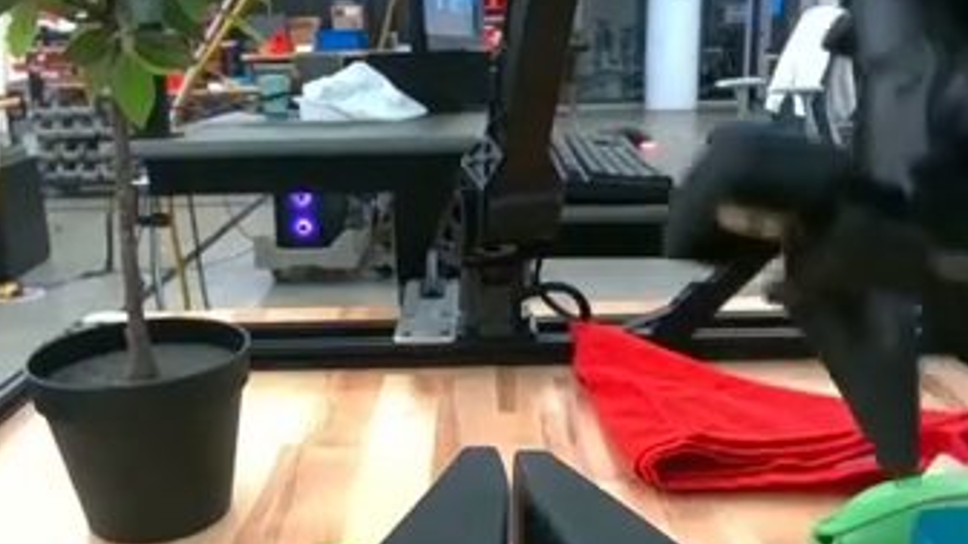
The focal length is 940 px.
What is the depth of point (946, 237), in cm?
30.6
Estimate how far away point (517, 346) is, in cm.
75.1
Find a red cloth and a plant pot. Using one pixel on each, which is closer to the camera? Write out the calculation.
Red cloth: at (718, 433), depth ≈ 56.5 cm
Plant pot: at (142, 433), depth ≈ 48.7 cm
Comparison: 48.7 < 56.5
Closer to the camera: plant pot
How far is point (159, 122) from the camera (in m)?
1.152
